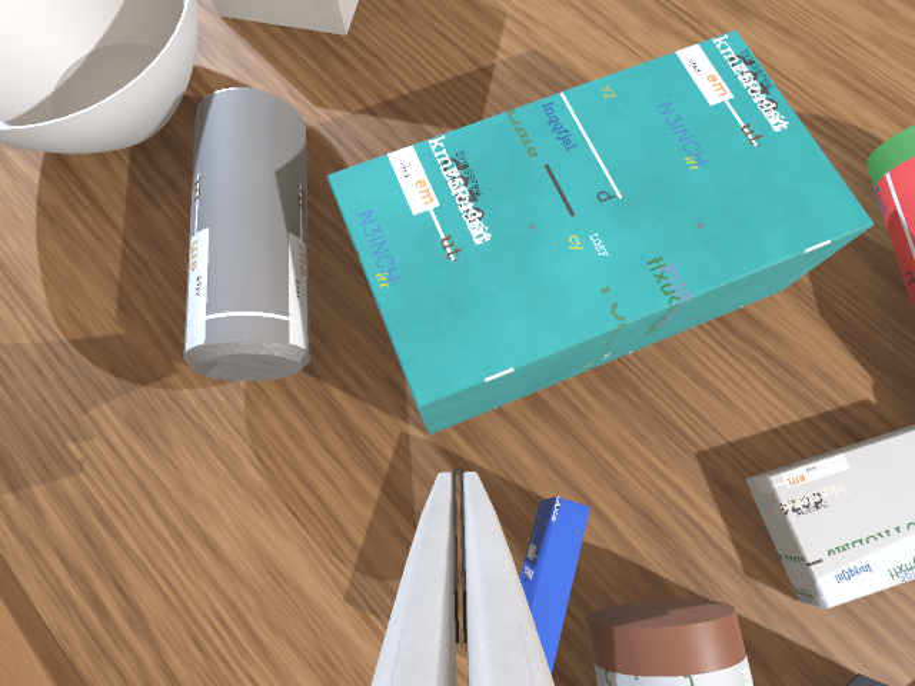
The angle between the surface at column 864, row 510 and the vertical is 90 deg.
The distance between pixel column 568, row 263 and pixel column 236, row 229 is 0.141 m.
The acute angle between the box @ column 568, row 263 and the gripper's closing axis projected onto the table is 21 deg.
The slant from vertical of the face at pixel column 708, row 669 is 79 deg.
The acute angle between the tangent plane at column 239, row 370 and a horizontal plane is 90 deg.
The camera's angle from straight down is 17 deg.
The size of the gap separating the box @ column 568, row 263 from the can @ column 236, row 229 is 0.020 m.
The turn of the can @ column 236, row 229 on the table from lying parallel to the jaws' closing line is 86 deg.
